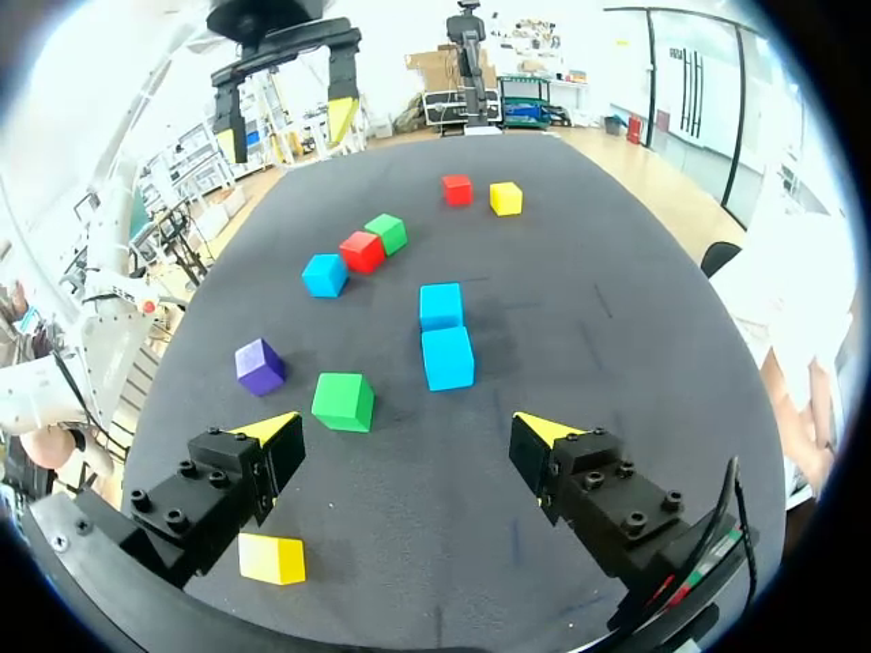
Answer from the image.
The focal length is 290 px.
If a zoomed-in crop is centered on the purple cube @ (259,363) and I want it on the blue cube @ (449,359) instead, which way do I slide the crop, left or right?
Right.
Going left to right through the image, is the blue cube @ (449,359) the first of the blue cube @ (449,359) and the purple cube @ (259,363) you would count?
No.
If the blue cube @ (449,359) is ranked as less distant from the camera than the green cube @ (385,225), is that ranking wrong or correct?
Correct.
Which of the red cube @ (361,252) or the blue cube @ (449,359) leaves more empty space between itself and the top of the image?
The blue cube.
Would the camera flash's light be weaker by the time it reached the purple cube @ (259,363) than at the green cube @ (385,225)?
No.
